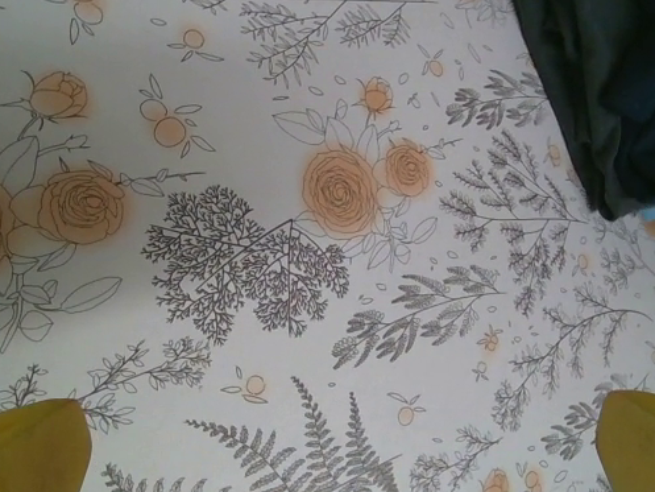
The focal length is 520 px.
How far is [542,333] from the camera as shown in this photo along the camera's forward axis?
282 millimetres

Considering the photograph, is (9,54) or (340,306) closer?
(9,54)

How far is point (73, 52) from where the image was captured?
0.597 feet

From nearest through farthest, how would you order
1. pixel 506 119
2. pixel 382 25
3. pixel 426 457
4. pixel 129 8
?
pixel 129 8
pixel 426 457
pixel 382 25
pixel 506 119

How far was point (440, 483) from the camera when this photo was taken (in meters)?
0.233

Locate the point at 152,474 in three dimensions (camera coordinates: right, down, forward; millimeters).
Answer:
(-59, 77, 175)

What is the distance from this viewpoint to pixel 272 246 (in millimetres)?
209

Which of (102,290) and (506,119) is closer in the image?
(102,290)

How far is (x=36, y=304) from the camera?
0.165 meters

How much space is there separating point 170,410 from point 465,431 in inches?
5.50

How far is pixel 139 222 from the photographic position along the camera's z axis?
0.607ft

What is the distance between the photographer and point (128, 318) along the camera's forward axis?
178mm

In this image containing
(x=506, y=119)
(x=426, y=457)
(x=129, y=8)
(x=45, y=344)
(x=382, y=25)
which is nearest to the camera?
(x=45, y=344)

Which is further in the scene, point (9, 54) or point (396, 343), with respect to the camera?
point (396, 343)

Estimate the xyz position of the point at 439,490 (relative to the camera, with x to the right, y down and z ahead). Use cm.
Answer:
(5.0, 10.9, 23.2)

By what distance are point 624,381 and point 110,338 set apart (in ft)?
0.966

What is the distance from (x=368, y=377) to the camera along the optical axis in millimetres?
223

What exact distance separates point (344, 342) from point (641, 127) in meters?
0.220

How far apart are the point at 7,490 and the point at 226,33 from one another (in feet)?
0.614

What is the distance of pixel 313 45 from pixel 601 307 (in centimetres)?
23.2

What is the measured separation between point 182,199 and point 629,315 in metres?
0.288

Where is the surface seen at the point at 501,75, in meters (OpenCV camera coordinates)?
(0.103, -0.101, 0.300)

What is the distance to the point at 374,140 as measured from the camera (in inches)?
9.63
